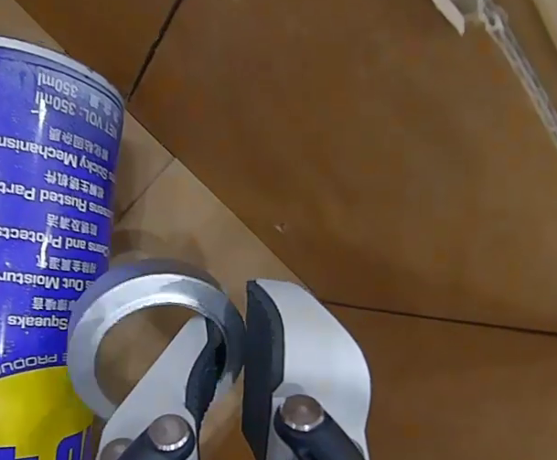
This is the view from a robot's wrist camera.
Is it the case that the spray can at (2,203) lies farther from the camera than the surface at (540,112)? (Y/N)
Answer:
Y.
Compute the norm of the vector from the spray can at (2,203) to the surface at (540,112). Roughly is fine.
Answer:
15 centimetres.
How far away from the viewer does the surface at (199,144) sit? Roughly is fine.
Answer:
20 centimetres.
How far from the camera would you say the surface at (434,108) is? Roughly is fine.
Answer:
11 centimetres.
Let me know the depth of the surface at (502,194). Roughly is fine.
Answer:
12 centimetres.
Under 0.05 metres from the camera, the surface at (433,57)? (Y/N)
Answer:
N.
